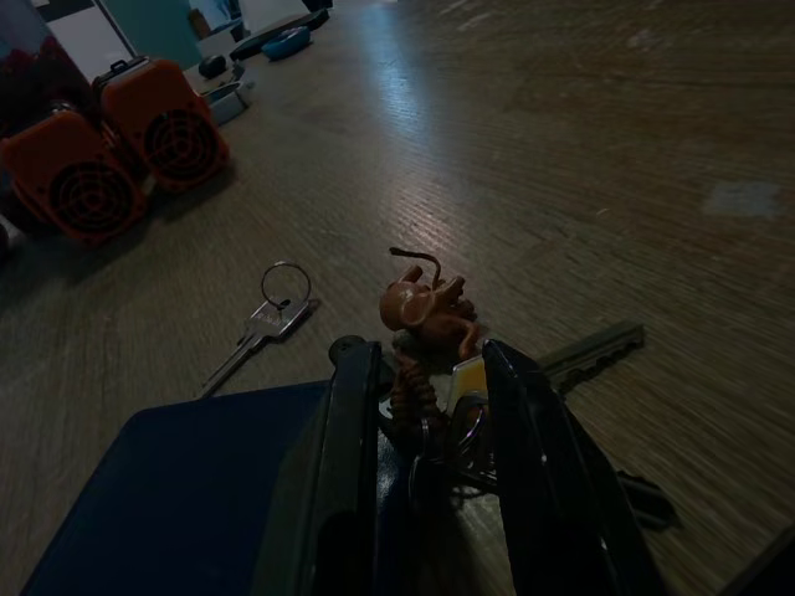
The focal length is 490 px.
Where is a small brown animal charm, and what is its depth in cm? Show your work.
Location: (435, 313)
Edge pixels: (382, 294), (475, 312)
Size in pixels = √((475 - 382)² + (312 - 294)²) = 95 px
Actual size ≈ 3.1 cm
Depth = focal length · actual size / size in pixels = 490 · 3.1 / 95 = 16.0 cm
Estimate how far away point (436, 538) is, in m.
0.109
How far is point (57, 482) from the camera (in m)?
0.182
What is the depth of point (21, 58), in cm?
41.6
